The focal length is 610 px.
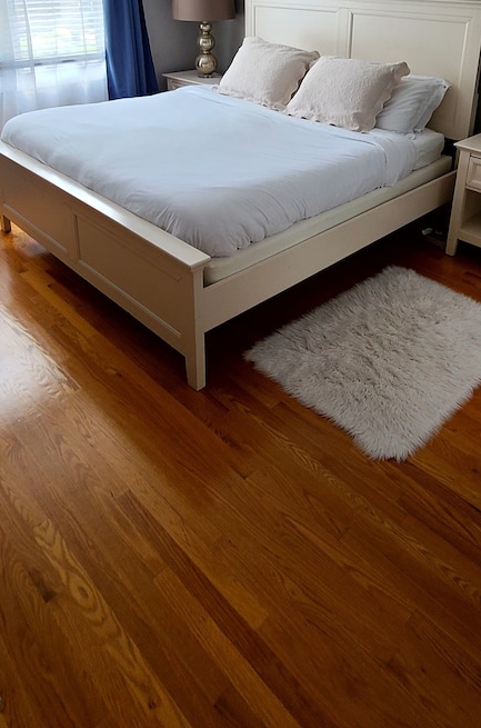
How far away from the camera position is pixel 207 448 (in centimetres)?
212

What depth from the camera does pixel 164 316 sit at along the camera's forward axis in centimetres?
237

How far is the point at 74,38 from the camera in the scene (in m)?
4.12

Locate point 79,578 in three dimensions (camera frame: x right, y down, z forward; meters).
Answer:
(-0.43, 0.57, 1.69)

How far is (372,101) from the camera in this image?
311 cm

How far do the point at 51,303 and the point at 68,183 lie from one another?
572 mm

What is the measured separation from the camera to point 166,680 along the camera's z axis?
1.48 m

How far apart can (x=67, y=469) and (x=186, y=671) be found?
0.78 meters

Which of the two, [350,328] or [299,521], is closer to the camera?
[299,521]

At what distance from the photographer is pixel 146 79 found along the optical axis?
179 inches

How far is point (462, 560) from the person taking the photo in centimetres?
175

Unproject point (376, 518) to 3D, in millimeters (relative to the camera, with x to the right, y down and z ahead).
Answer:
(405, 456, 1869)

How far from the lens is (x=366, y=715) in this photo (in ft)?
4.66

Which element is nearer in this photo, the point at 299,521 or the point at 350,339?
the point at 299,521

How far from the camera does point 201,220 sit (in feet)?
7.16

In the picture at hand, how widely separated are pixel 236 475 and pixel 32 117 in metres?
2.37

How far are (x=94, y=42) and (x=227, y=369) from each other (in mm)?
3096

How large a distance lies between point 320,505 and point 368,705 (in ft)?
1.91

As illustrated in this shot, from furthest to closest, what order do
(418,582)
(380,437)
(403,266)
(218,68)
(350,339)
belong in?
(218,68), (403,266), (350,339), (380,437), (418,582)

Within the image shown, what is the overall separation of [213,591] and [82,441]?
2.43 feet

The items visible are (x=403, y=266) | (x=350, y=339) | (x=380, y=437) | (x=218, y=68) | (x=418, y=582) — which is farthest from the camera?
(x=218, y=68)

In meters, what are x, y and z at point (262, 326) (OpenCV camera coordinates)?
(0.10, -0.17, 2.74)

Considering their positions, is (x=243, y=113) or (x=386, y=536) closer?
(x=386, y=536)
